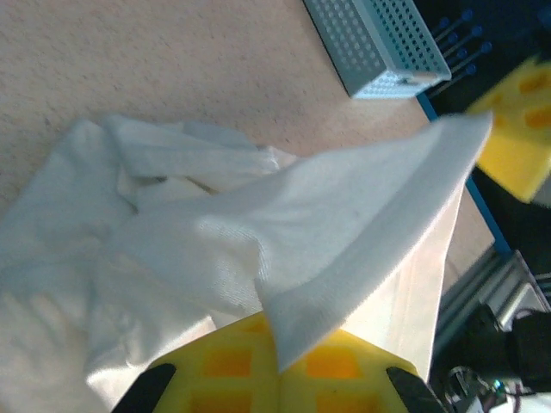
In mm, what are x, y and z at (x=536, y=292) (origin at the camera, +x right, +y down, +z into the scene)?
(511, 170, 647)

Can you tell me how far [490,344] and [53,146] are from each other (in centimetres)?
54.3

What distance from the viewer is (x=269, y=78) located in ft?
1.508

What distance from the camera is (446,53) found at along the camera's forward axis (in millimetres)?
674

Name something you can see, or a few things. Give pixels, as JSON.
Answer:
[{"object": "hem band", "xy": [380, 228]}]

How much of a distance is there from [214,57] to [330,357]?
0.421m

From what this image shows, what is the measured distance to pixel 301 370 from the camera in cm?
6.2

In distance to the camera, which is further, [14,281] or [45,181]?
[45,181]

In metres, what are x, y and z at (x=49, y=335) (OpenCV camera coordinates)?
(-0.160, 0.092, 0.235)

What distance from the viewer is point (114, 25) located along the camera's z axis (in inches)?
14.06

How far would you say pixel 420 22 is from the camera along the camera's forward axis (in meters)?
0.620

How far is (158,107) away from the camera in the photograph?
351 mm

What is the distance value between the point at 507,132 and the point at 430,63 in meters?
0.576

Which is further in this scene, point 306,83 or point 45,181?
point 306,83

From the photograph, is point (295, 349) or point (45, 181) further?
point (45, 181)

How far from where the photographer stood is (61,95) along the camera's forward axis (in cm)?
30.1

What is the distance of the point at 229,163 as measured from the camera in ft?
0.849

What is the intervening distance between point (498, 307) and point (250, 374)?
650mm
